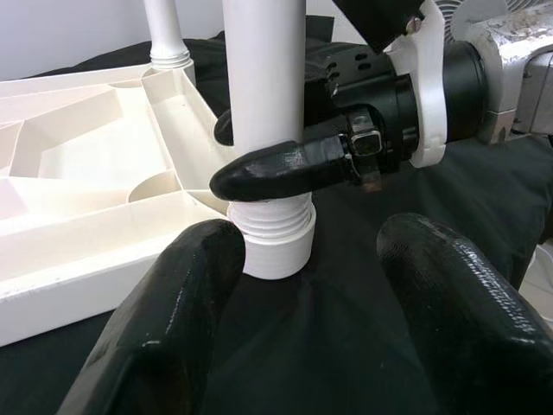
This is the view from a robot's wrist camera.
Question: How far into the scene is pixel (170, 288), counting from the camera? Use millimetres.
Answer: approximately 64 millimetres

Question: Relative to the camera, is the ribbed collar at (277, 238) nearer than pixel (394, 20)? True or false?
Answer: false

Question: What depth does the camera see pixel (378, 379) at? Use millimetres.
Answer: approximately 175 millimetres

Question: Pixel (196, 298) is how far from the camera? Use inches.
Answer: approximately 2.6 inches

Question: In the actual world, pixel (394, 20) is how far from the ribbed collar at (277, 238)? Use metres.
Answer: approximately 0.121 metres

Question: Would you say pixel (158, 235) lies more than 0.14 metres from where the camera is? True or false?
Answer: true

